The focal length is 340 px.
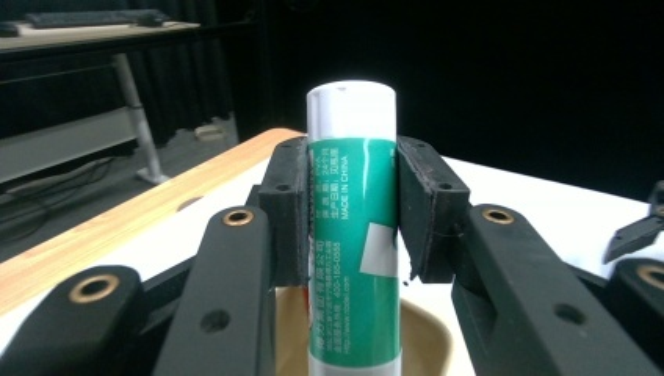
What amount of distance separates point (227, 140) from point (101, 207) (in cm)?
83.5

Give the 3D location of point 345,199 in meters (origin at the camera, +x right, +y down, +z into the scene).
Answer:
(0.004, 0.003, 0.095)

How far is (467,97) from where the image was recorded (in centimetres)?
81.9

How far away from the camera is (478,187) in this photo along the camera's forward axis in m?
0.42

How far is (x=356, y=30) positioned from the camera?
0.94m

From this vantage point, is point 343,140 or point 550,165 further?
point 550,165

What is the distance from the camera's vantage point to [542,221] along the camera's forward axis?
0.36 metres

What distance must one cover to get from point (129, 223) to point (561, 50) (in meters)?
0.81

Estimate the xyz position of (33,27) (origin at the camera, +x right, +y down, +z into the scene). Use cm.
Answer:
(-89.9, -48.5, 101.8)

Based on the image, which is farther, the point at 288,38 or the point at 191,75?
the point at 191,75

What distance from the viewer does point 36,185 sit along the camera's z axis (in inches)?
65.12

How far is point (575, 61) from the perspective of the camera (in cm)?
66.5

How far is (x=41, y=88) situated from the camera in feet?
4.15

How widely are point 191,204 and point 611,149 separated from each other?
0.79m

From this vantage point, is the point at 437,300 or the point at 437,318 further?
the point at 437,300

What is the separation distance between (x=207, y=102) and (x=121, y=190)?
0.82m

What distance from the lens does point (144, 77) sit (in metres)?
1.80
